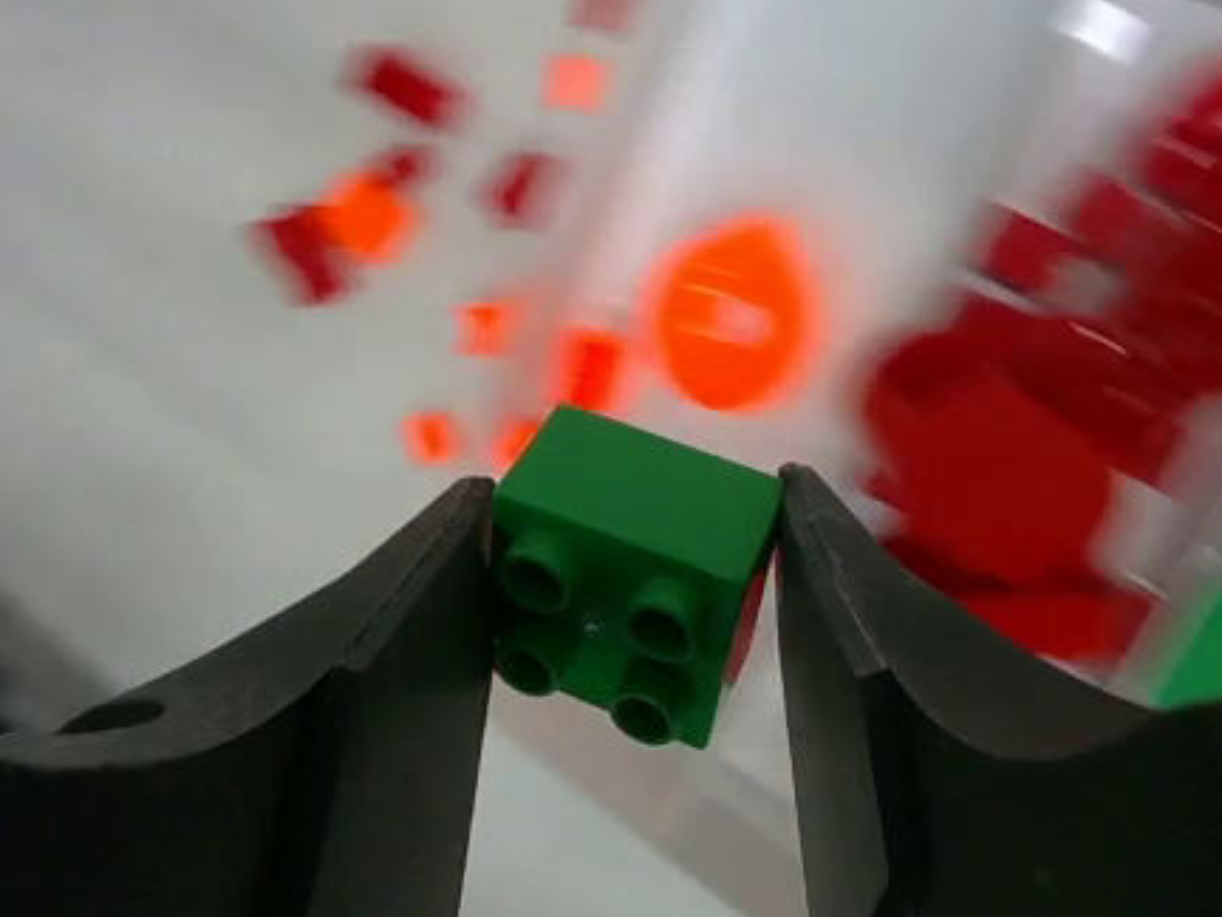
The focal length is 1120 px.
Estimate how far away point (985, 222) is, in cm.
28.9
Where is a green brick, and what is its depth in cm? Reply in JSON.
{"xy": [632, 564], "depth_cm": 12.5}
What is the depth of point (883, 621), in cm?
9.1
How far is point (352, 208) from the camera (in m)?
0.380
